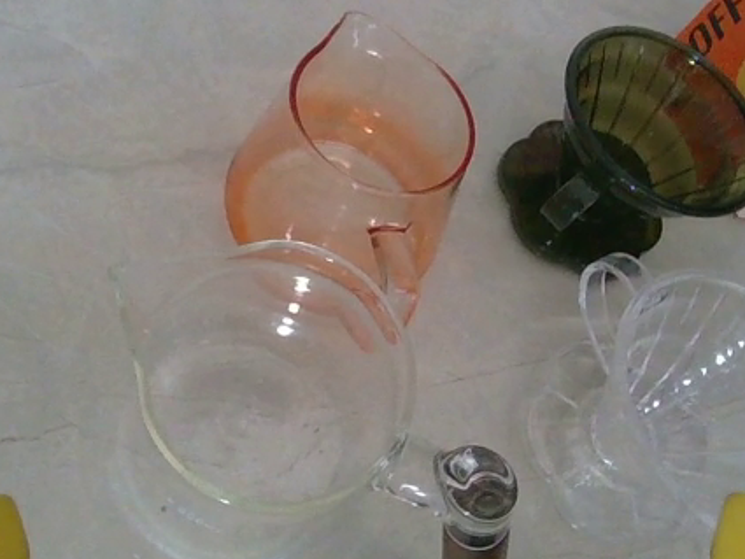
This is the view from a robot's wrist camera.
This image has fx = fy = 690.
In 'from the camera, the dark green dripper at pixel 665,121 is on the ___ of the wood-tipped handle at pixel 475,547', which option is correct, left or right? Right
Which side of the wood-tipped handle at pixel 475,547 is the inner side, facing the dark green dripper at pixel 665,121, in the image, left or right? Right
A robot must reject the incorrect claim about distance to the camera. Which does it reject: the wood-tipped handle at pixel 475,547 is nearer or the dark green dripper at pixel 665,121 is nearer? The dark green dripper is nearer
